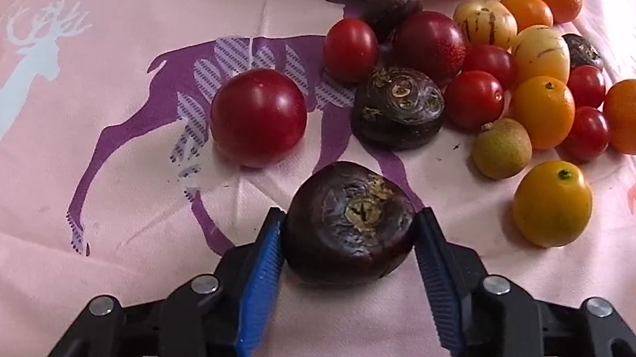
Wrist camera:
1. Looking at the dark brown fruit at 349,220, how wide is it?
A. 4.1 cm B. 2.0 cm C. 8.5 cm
A
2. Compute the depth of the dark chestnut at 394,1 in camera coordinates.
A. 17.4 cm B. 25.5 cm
A
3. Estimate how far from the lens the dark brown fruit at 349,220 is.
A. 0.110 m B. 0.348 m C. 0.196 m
A
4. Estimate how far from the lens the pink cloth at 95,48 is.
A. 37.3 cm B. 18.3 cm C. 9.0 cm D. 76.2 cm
B
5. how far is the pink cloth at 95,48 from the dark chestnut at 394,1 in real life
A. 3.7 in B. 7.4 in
B
